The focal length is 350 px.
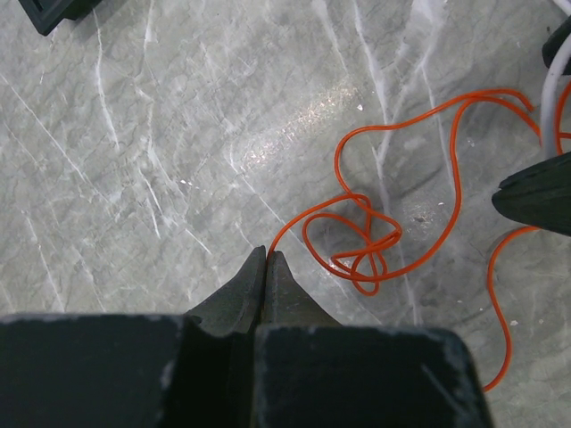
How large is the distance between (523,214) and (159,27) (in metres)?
0.178

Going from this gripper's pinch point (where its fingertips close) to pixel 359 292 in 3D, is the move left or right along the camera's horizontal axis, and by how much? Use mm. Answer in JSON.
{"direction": "right", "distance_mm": 45}

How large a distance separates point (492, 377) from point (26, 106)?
30.3 cm

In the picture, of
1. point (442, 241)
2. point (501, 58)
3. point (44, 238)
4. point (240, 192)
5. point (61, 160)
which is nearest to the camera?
point (501, 58)

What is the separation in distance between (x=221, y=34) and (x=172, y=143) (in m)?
0.061

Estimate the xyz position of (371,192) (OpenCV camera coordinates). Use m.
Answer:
(0.042, -0.012, 0.167)

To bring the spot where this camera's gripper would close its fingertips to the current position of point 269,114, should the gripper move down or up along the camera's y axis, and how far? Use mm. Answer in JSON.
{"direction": "up", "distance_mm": 67}

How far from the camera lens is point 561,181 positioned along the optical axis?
0.071 metres

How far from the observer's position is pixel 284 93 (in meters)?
0.166

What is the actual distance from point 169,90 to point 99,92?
0.045 m

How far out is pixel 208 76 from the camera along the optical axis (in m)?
0.174

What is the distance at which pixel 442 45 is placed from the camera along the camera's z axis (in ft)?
0.471

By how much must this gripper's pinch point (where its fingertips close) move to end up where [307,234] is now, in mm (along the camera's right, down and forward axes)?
(18, -8, 32)

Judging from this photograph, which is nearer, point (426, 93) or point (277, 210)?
point (426, 93)

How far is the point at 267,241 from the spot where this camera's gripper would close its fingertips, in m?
0.040

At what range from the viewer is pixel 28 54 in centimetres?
19.9

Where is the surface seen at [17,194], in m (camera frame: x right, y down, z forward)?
(-0.178, -0.014, 0.230)

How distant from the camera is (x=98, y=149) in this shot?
203 millimetres

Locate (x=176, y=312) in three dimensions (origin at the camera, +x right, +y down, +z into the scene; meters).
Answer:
(-0.068, 0.061, 0.220)

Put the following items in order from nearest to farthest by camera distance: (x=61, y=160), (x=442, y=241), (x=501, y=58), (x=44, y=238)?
1. (x=501, y=58)
2. (x=442, y=241)
3. (x=61, y=160)
4. (x=44, y=238)

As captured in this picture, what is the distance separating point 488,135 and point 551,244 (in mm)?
56

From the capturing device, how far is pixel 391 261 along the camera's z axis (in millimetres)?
173

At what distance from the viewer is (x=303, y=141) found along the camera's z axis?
17.0cm

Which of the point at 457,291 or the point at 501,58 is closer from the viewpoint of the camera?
the point at 501,58

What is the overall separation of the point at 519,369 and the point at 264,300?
0.499ft

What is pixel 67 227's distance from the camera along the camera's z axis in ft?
0.741

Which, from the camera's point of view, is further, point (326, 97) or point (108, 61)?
point (108, 61)
